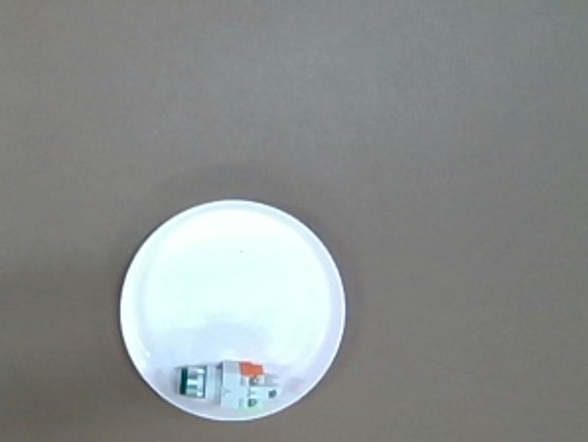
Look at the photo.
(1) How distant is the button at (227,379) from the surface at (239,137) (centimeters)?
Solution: About 19.8 cm
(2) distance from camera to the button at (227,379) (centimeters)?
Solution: About 61.4 cm
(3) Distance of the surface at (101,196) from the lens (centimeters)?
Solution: About 62.1 cm
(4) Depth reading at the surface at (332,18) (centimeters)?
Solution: About 63.3 cm
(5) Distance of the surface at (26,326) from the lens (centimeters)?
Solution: About 62.2 cm
